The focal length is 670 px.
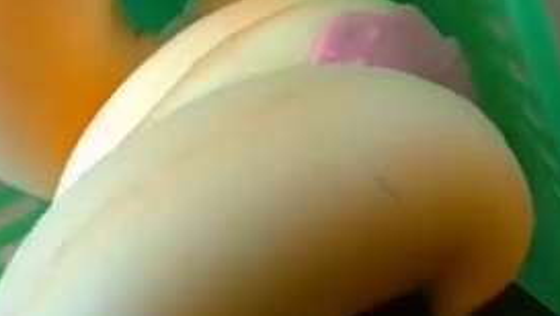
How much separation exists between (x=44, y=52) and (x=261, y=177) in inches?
1.93

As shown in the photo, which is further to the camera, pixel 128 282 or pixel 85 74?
pixel 85 74

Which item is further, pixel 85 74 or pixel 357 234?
pixel 85 74

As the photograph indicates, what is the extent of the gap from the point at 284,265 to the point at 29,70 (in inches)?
2.15

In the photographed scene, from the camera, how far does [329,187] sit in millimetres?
70

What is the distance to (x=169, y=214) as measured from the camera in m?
0.071

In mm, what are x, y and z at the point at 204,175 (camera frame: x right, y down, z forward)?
(-8, 2, 71)

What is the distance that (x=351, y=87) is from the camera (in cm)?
7.5

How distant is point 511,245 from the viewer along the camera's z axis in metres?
0.080

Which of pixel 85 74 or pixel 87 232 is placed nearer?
pixel 87 232

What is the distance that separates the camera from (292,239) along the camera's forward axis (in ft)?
0.229

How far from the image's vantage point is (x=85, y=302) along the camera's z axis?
0.232 ft

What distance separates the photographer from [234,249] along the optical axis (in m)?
0.069

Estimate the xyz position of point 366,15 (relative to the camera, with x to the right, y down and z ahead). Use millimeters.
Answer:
(12, -19, 87)

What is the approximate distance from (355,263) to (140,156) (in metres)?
0.026

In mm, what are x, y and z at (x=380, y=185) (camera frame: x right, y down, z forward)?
(11, 3, 71)

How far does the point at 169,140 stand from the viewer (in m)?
0.075

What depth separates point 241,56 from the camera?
8.6 cm
